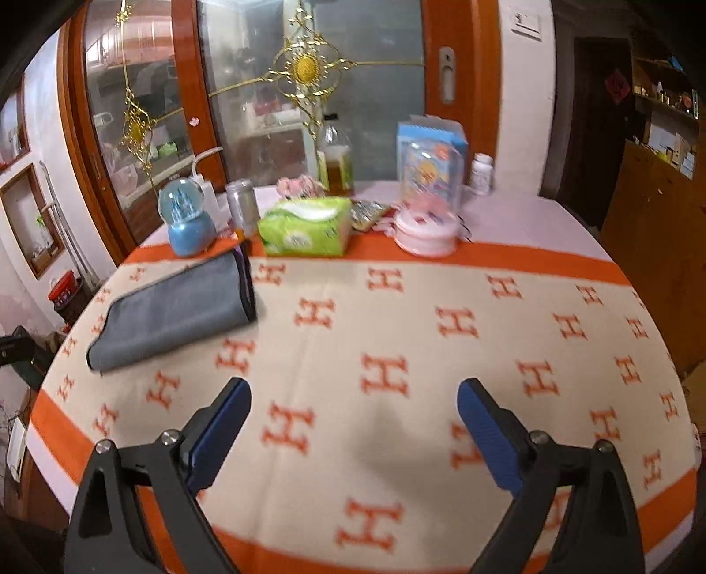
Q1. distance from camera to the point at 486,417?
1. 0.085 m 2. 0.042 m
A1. 1

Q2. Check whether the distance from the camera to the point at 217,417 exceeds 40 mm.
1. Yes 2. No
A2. 1

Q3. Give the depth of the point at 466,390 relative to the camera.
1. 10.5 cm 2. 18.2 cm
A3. 1

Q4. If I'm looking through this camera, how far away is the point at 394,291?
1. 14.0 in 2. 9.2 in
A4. 1

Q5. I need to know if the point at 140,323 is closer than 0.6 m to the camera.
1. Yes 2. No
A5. 1

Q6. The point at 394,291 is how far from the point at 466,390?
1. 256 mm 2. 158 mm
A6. 1

